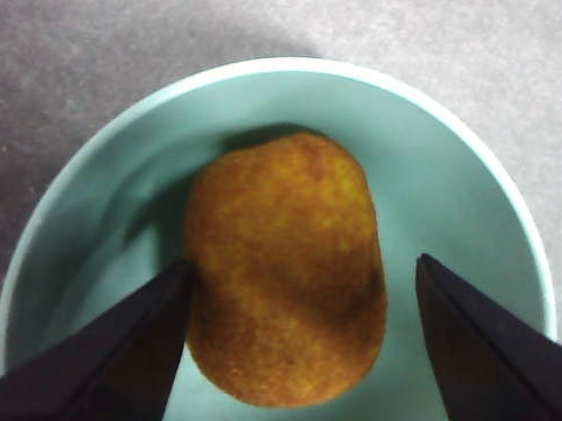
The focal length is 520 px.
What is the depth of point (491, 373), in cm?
8.3
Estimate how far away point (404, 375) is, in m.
0.151
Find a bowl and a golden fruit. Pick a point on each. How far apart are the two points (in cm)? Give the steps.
Bowl: pixel (480, 204), depth: about 13.2 cm
Golden fruit: pixel (283, 265), depth: about 11.8 cm
Difference across the image: about 5.1 cm
Depth difference = 13.2 - 11.8 = 1.4 cm
Distance = sqrt(difference across the image^2 + depth difference^2) = sqrt(5.1^2 + 1.4^2) = 5.3 cm
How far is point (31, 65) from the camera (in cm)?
16.0
